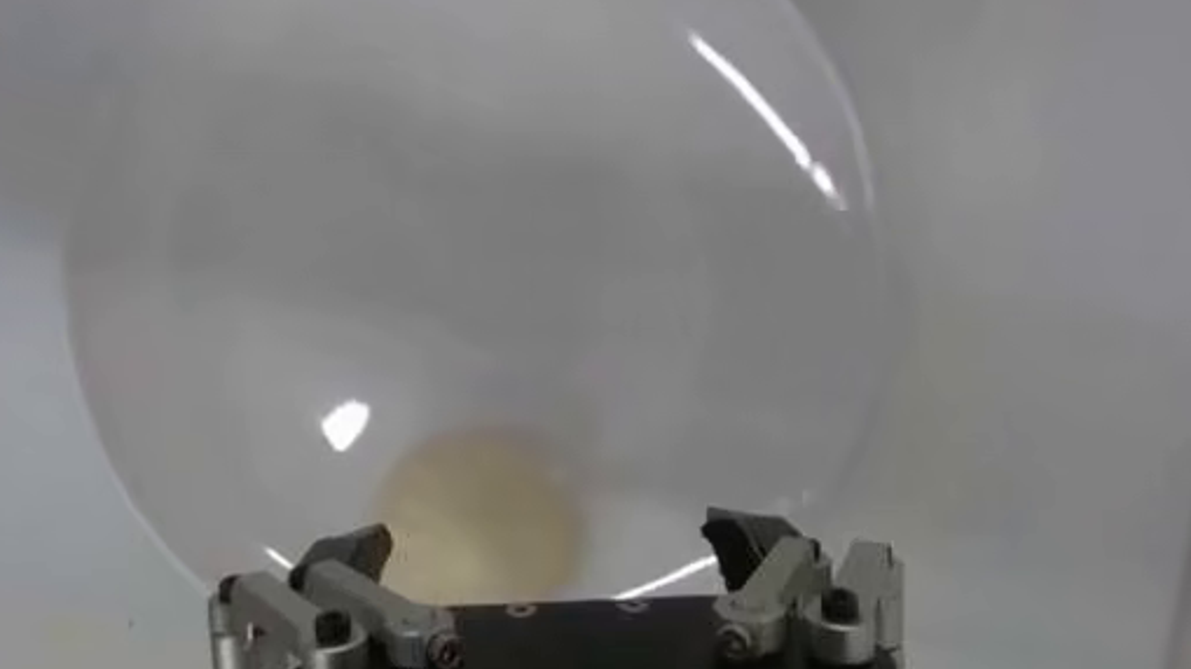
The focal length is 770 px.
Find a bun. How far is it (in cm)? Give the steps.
Position in the image: (480, 515)
Edge pixels: (375, 516), (581, 516)
Span in the image = 581 - 375 = 206 px
True span ≈ 8.3 cm
Depth = focal length * true span / span in the image = 770 * 8.3 / 206 = 31.0 cm
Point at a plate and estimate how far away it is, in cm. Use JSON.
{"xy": [480, 192], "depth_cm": 30.9}
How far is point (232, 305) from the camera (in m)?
0.300
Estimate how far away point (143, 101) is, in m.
0.290
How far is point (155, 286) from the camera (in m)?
0.294
